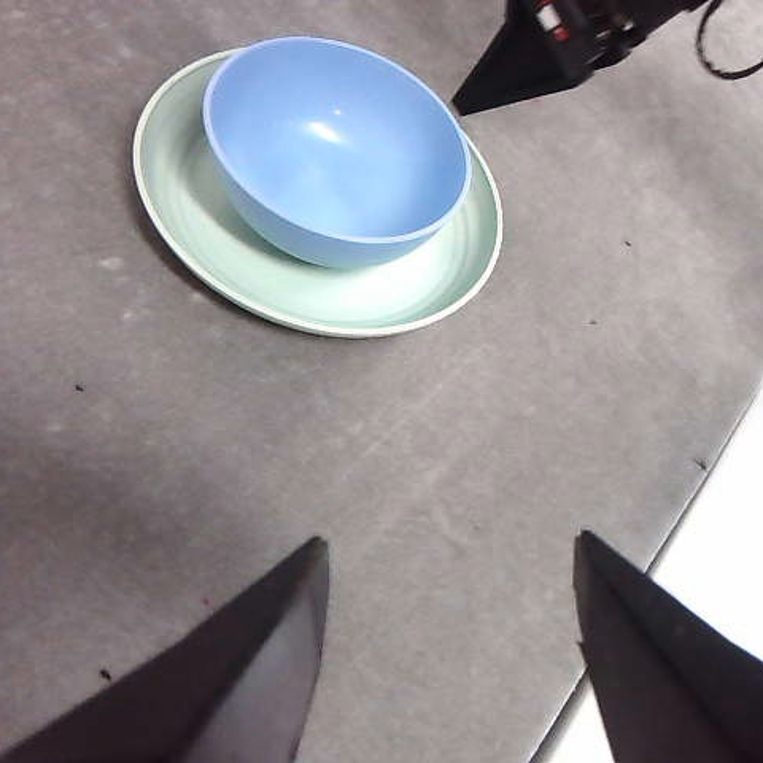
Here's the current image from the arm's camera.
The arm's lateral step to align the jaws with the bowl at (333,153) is 3 inches left.
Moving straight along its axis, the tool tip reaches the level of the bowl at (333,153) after 13 inches.
